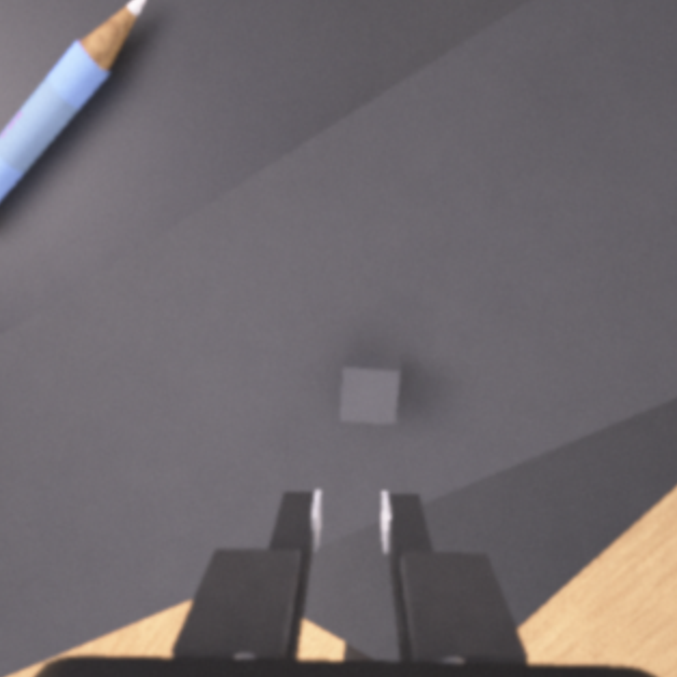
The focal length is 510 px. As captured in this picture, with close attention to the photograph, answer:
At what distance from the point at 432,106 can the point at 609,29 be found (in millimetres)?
78

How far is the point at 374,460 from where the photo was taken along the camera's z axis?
0.958ft

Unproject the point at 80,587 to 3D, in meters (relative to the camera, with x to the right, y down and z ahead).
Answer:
(-0.179, 0.174, 0.327)

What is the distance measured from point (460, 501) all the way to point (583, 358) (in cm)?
10.7

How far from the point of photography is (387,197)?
265mm

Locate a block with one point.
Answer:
(369, 389)

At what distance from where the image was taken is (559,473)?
28.7 centimetres

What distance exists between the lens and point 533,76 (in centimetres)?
25.1

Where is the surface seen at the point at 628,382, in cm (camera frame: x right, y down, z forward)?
(15.8, 2.7, 27.2)

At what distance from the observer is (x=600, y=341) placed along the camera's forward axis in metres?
0.270

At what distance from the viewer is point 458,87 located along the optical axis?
0.835 feet

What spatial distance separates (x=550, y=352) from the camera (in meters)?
0.273

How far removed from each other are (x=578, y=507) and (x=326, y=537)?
6.17 inches

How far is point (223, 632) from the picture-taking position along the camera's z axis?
0.280 ft

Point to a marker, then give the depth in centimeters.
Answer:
(37, 121), 25.9 centimeters
